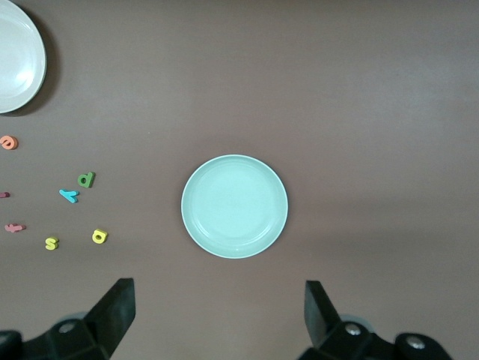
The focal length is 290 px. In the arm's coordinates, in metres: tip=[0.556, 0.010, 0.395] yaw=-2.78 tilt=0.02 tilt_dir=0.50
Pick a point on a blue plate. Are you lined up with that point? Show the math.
Blue plate: pixel (235, 199)
Where the gripper would land: (237, 188)
Offset right in the picture ~ -0.004 m
Offset up in the picture ~ -0.021 m
Picture right, in the arm's axes = (cos(yaw), sin(yaw)) = (cos(-2.78), sin(-2.78)) = (-0.935, -0.354)
Picture up, in the arm's axes = (-sin(yaw), cos(yaw)) = (0.354, -0.935)
Move = offset right * picture right + offset up * picture up = -0.004 * (-0.935, -0.354) + (-0.021) * (0.354, -0.935) = (-0.004, 0.021) m
Goal = tip + move = (0.556, 0.010) + (-0.004, 0.021) = (0.552, 0.031) m
Length of the move = sqrt((-0.004)**2 + 0.021**2) = 0.021 m
Lined up (within 0.02 m)? 0.021 >= 0.02, so no
